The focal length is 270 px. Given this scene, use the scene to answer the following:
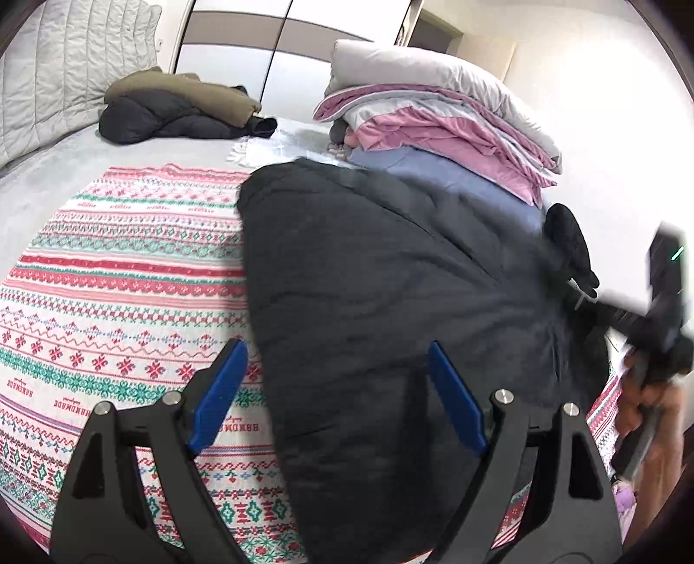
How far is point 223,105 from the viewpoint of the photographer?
598 millimetres

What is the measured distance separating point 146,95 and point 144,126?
4.36 inches

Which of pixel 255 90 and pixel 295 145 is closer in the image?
pixel 295 145

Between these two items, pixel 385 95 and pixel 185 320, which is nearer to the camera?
pixel 185 320

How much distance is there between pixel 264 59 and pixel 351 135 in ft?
4.721

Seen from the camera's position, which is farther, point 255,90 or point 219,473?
point 255,90

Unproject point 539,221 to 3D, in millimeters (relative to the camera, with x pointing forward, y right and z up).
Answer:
(779, 765, 206)

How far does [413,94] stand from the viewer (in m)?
0.580

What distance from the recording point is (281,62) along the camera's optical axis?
1407 millimetres

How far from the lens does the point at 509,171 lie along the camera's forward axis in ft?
2.205

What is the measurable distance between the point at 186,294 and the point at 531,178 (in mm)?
975

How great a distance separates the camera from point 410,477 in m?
0.084

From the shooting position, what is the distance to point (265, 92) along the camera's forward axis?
1522 mm

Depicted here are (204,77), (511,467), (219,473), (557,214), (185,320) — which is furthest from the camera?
(204,77)

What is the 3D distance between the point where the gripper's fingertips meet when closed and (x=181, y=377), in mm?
130

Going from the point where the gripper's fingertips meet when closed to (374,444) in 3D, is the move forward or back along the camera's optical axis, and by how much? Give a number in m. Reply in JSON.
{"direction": "back", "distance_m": 0.035}

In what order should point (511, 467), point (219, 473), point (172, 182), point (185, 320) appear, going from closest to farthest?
point (511, 467), point (219, 473), point (185, 320), point (172, 182)

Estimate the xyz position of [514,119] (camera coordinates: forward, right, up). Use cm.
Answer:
(56.9, 53.8, 47.1)

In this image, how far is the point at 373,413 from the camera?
0.342 ft

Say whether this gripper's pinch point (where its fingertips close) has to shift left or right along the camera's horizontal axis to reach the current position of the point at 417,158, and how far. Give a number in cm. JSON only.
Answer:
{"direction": "right", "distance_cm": 22.8}

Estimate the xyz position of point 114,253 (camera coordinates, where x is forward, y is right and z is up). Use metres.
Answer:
(0.227, -0.255, 0.026)

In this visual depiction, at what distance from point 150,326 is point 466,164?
0.816m

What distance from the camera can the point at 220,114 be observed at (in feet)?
1.990

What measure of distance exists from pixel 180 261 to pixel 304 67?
1.908 metres

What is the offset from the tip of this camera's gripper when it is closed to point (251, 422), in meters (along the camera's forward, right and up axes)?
(0.040, -0.063, -0.075)

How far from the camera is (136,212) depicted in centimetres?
29.2

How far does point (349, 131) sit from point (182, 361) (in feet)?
2.323
